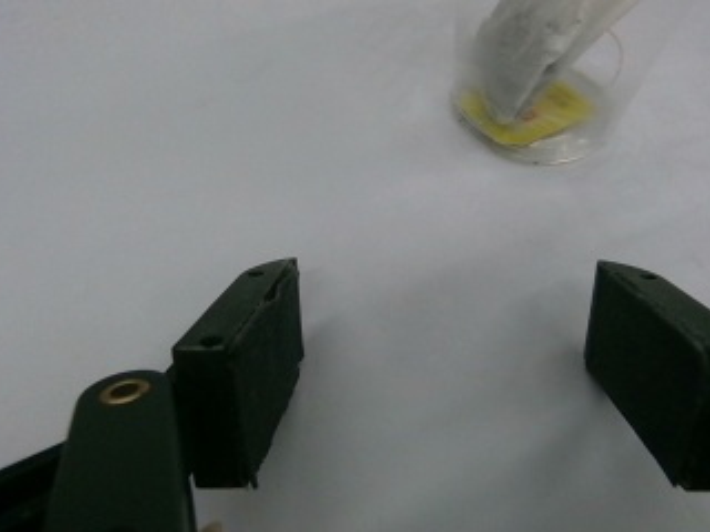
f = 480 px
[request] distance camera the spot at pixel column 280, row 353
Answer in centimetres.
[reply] around 8.3 cm
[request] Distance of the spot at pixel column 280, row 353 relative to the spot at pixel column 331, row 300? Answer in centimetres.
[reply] around 3.4 cm
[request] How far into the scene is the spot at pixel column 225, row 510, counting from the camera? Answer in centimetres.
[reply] around 9.4 cm
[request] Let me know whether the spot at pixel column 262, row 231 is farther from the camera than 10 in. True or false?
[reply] false
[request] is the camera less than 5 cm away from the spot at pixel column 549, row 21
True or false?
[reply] false
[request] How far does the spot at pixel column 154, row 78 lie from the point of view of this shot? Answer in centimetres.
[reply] around 16.1 cm
